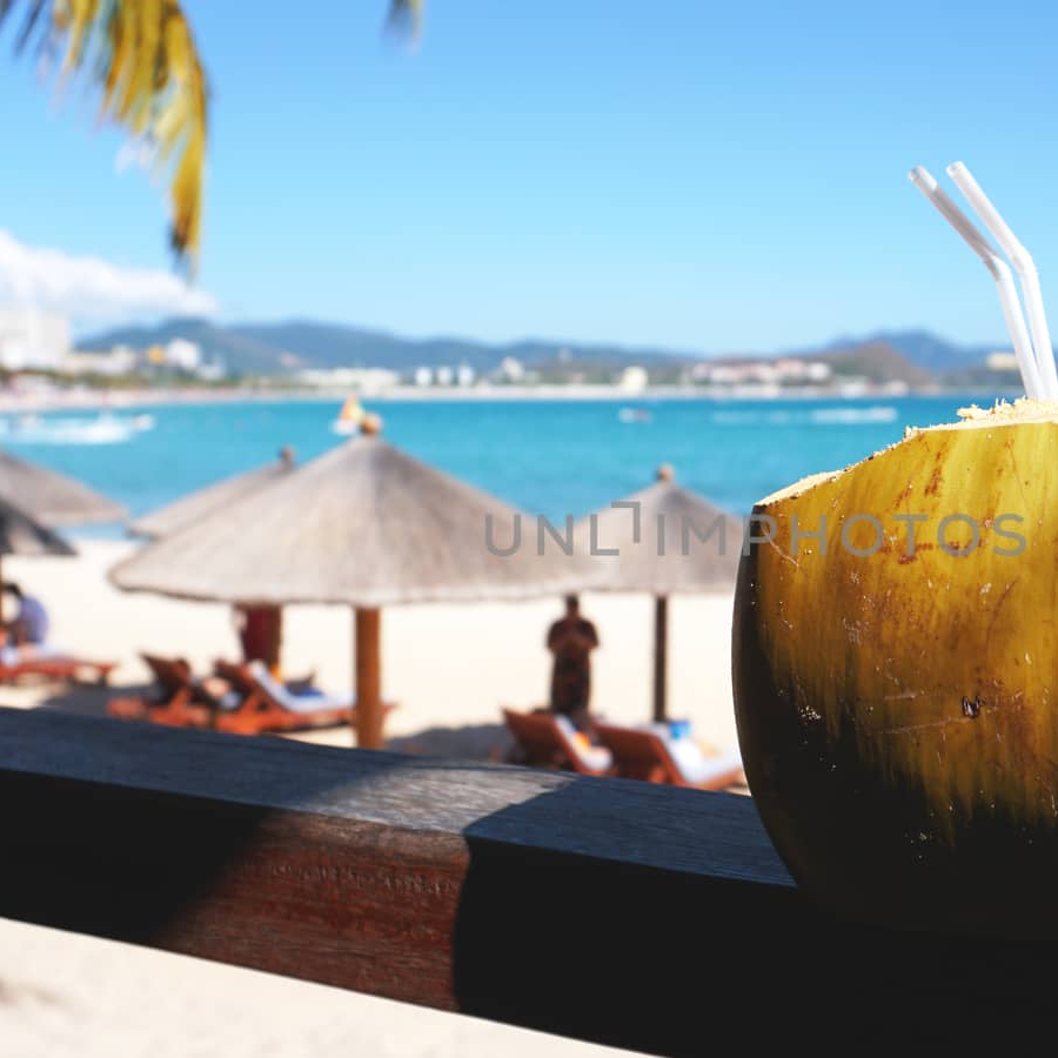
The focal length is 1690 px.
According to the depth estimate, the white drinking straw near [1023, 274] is 405 mm from the camera.
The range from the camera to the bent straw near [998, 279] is 405 mm.
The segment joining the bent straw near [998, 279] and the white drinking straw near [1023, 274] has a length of 6 mm.
